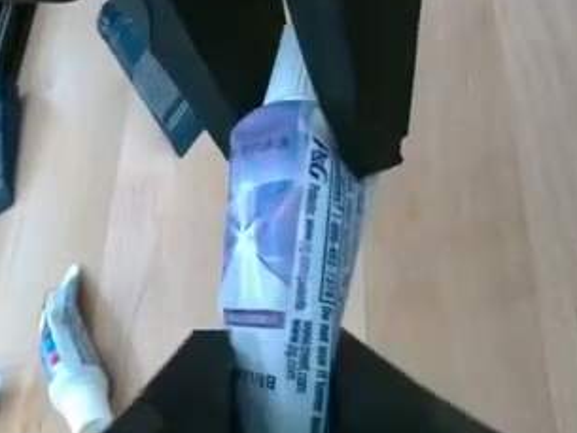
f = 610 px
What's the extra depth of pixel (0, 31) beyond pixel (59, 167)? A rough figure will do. 0.11 meters
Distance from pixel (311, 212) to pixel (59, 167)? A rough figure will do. 0.29 meters
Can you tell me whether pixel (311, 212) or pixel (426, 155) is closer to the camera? pixel (311, 212)
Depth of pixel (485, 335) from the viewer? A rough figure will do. 0.16 meters
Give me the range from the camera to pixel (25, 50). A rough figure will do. 0.47 meters
